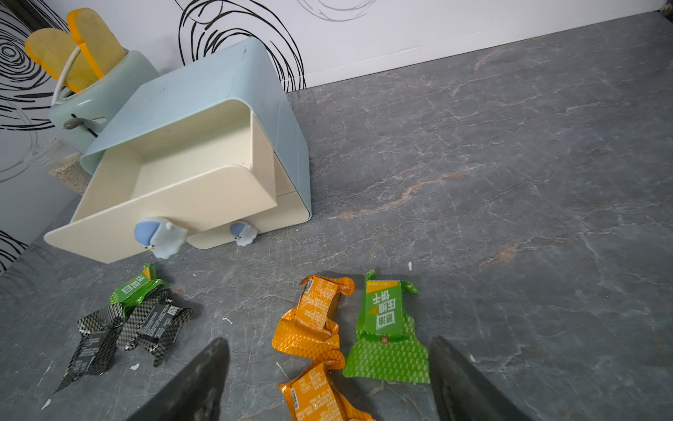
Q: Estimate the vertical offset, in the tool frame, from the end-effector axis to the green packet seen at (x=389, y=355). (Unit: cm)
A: 9 centimeters down
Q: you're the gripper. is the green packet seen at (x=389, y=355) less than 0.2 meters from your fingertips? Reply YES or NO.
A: YES
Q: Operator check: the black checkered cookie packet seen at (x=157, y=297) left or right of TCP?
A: left
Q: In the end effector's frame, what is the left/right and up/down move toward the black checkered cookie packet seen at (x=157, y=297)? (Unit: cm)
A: 22 centimeters to the left, then 14 centimeters down
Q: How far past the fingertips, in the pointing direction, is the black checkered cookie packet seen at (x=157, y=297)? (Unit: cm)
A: about 16 centimeters
